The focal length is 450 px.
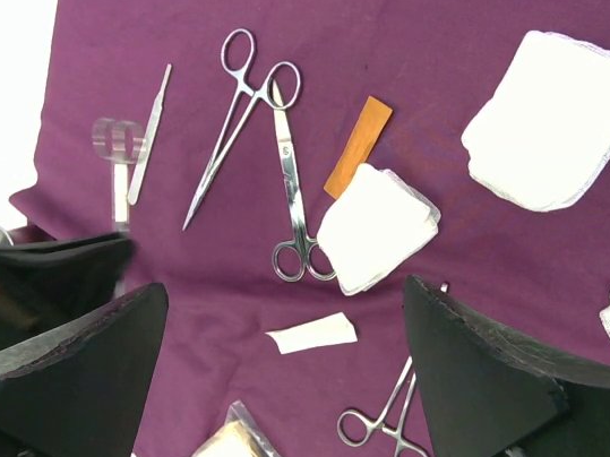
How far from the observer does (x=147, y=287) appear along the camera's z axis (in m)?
0.133

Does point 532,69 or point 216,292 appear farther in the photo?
point 216,292

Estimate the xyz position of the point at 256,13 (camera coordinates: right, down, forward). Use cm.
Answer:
(-3.2, -14.1, 29.1)

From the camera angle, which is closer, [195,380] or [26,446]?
[26,446]

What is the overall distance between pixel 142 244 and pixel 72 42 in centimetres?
18.7

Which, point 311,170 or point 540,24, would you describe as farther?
point 311,170

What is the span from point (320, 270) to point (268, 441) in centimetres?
15.5

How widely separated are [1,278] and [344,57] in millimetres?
222

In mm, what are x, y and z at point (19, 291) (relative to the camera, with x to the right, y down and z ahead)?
(-149, 33, 230)

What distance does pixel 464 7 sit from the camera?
0.231 m

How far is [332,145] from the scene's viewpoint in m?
0.282

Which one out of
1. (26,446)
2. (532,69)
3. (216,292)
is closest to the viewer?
(26,446)

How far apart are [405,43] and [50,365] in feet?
0.770

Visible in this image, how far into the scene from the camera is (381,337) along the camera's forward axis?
288 mm

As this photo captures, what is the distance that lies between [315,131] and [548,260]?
0.153 m

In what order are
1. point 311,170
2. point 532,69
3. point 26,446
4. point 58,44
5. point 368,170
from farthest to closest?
point 58,44
point 311,170
point 368,170
point 532,69
point 26,446

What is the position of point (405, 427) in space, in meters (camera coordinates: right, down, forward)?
(0.066, 0.130, 0.292)

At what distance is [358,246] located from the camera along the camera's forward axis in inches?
10.58

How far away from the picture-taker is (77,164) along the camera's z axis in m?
0.413

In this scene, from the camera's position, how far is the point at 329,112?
0.278 m

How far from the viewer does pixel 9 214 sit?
0.489 m

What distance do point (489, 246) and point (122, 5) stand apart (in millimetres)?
324

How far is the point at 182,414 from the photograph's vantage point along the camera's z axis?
399 millimetres
